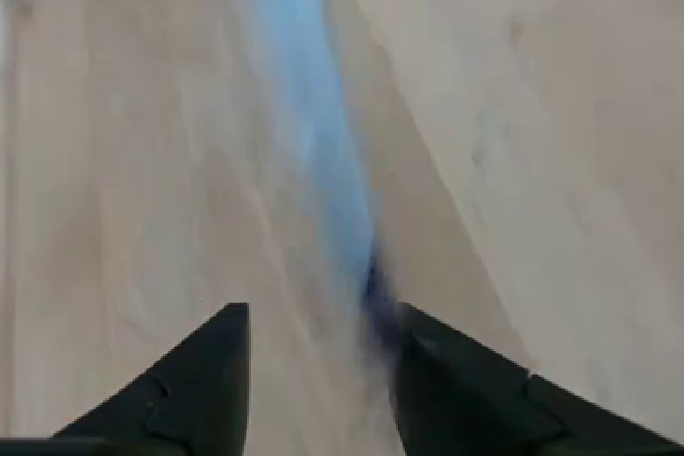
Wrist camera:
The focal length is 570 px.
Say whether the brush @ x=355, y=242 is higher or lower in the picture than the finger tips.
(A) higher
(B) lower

(A) higher

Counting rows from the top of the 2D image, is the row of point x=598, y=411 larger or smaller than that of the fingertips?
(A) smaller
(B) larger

(B) larger

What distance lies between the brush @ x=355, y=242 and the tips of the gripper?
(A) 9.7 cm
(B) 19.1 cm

(A) 9.7 cm

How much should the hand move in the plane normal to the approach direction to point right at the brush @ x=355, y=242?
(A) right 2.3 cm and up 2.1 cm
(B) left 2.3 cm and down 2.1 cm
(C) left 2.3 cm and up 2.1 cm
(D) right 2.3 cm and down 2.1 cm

(D) right 2.3 cm and down 2.1 cm

